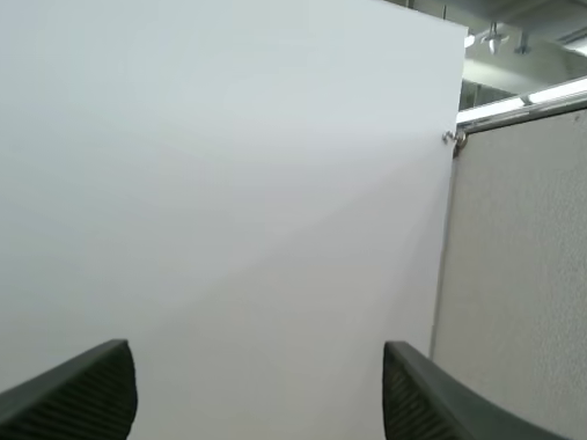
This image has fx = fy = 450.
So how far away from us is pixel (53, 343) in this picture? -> 477 mm
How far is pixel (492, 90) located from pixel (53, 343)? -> 3030 mm
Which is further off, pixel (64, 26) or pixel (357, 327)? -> Pixel (357, 327)
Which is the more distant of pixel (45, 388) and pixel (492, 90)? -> Pixel (492, 90)
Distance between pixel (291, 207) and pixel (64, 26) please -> 300 mm
